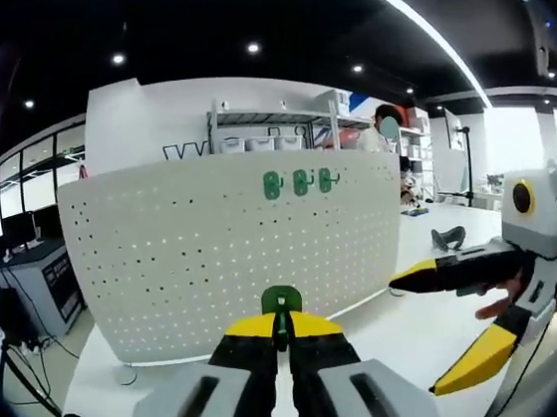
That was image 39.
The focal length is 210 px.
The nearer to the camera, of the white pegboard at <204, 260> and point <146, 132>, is the white pegboard at <204, 260>.
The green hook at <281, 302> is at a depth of 120 mm.
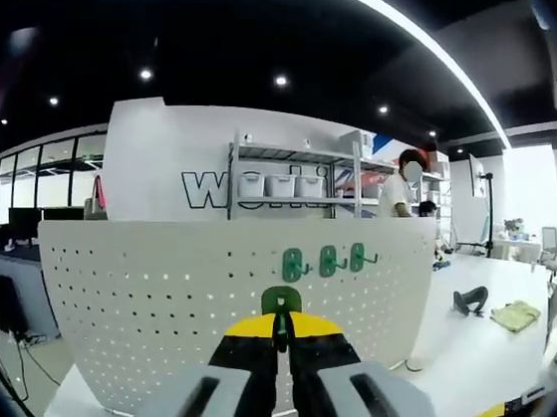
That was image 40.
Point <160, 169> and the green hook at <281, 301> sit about 2636 mm from each other.
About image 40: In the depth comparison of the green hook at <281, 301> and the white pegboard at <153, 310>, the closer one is the green hook.
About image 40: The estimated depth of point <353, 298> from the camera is 288 mm.
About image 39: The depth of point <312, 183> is 365 mm.
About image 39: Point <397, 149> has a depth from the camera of 3117 mm.
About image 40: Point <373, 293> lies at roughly 302 mm from the camera.
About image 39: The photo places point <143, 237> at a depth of 266 mm.
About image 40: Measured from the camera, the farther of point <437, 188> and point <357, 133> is point <437, 188>.
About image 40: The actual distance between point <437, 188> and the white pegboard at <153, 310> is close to 4804 mm.
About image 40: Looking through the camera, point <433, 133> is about 3293 mm away.
